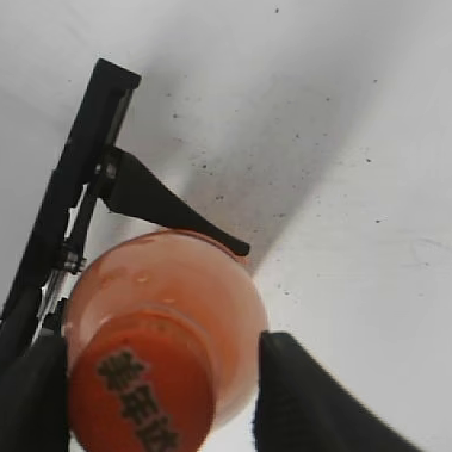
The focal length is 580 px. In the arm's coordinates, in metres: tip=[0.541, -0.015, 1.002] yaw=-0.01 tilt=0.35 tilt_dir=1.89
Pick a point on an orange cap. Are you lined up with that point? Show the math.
Orange cap: at (140, 390)
Going straight down, the gripper lands at: (165, 381)
Offset right in the image ≈ -0.003 m
Offset up in the image ≈ 0.004 m
Image right, in the arm's axes = (cos(yaw), sin(yaw)) = (cos(-0.01), sin(-0.01)) = (1.000, -0.010)
Image up, in the arm's axes = (-sin(yaw), cos(yaw)) = (0.010, 1.000)
Move = offset right × image right + offset up × image up = -0.003 × (1.000, -0.010) + 0.004 × (0.010, 1.000) = (-0.003, 0.004) m
Target = tip + move = (0.541, -0.015) + (-0.003, 0.004) = (0.538, -0.011) m
Length of the move = √((-0.003)² + 0.004²) = 0.005 m
Lined up (within 0.02 m)? 0.005 < 0.02, so yes
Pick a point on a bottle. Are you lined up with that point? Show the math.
Bottle: at (163, 327)
Going straight down, the gripper lands at: (165, 381)
Offset right in the image ≈ 0.001 m
Offset up in the image ≈ 0.014 m
Image right, in the arm's axes = (cos(yaw), sin(yaw)) = (cos(-0.01), sin(-0.01)) = (1.000, -0.010)
Image up, in the arm's axes = (-sin(yaw), cos(yaw)) = (0.010, 1.000)
Move = offset right × image right + offset up × image up = 0.001 × (1.000, -0.010) + 0.014 × (0.010, 1.000) = (0.001, 0.014) m
Target = tip + move = (0.541, -0.015) + (0.001, 0.014) = (0.542, -0.001) m
Length of the move = √(0.001² + 0.014²) = 0.014 m
Lined up (within 0.02 m)? 0.014 < 0.02, so yes
